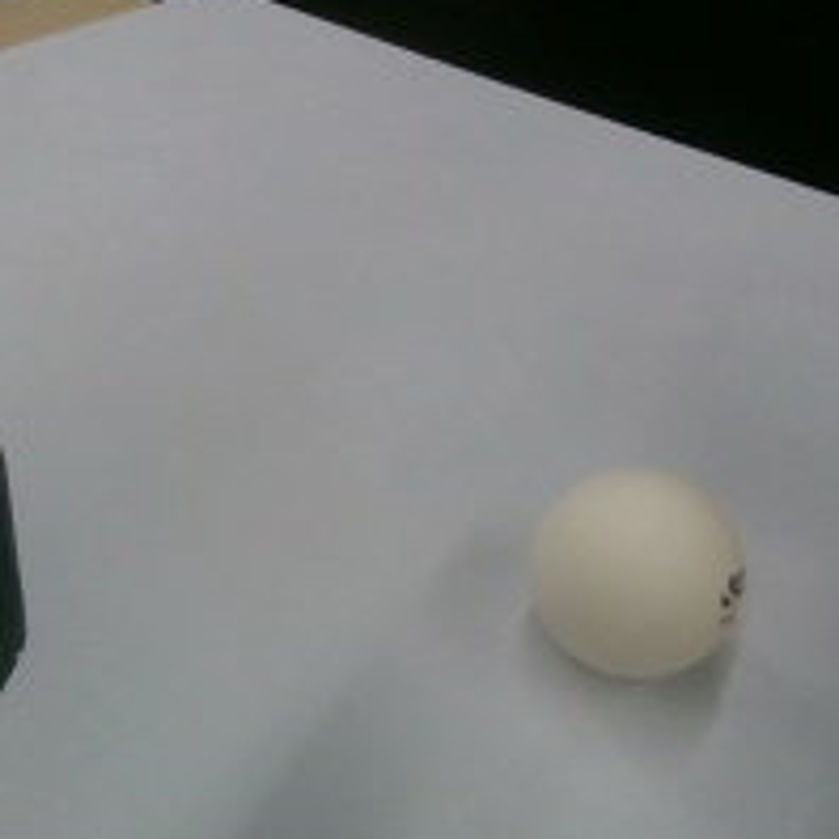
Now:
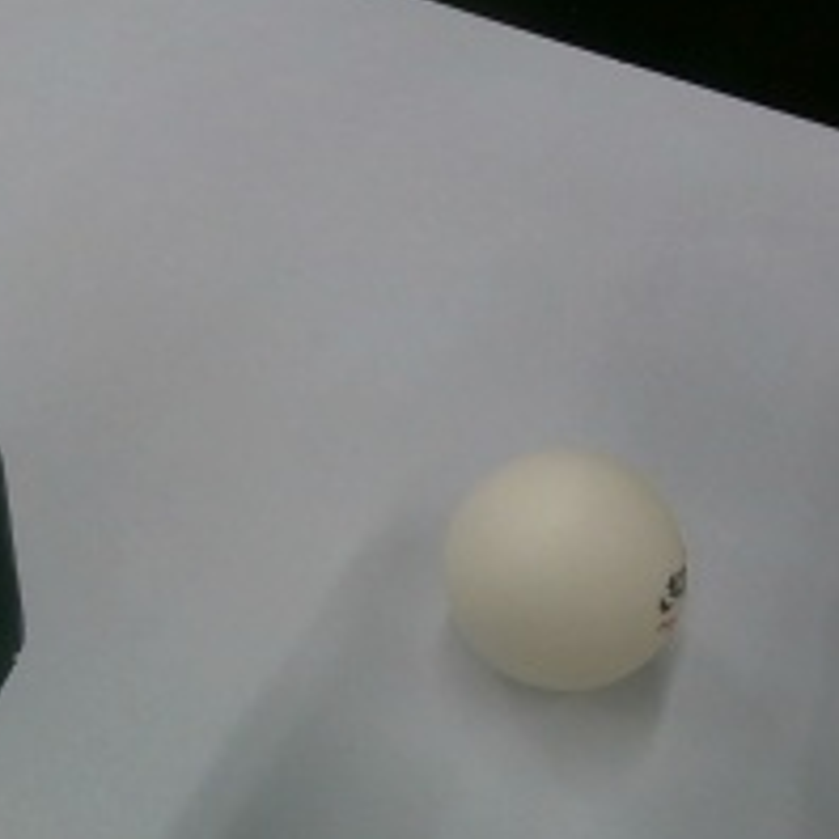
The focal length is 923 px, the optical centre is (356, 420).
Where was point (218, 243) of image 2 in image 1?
[316, 290]
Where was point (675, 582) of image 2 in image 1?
[735, 582]
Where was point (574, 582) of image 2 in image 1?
[647, 576]
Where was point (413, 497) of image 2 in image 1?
[493, 515]
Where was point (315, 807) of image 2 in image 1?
[413, 768]
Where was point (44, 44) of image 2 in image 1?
[158, 112]
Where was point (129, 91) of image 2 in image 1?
[234, 155]
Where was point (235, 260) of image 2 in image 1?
[332, 305]
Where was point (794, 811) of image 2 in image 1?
[838, 800]
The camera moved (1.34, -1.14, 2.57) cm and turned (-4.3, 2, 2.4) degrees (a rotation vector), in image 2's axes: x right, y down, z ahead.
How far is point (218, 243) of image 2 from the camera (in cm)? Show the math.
In image 1: (316, 290)
Lens distortion: small
Corrected for the turn = (316, 290) rotated by (4.3, -2, -2.4) degrees = (276, 221)
Disparity in x = 276 - 218 = 58 px
Pixels from centre = 276 - 356 = -80 px
Depth = (focal length · move right - pixels from centre · move ahead) / disparity = (923 · 1.34 - (-80) · 2.57) / 58 = (1236.82 - (-205.6)) / 58 = 1442.42 / 58 = 24.9 cm
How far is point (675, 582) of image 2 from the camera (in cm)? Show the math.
In image 1: (735, 582)
Lens distortion: small
Corrected for the turn = (735, 582) rotated by (4.3, -2, -2.4) degrees = (699, 495)
Disparity in y = 495 - 582 = -87 px
Pixels from centre = 495 - 420 = 75 px
Depth = (focal length · move down - pixels from centre · move ahead) / disparity = (923 · (-1.14) - 75 · 2.57) / (-87) = (-1052.22 - 192.75) / (-87) = -1244.97 / (-87) = 14.3 cm
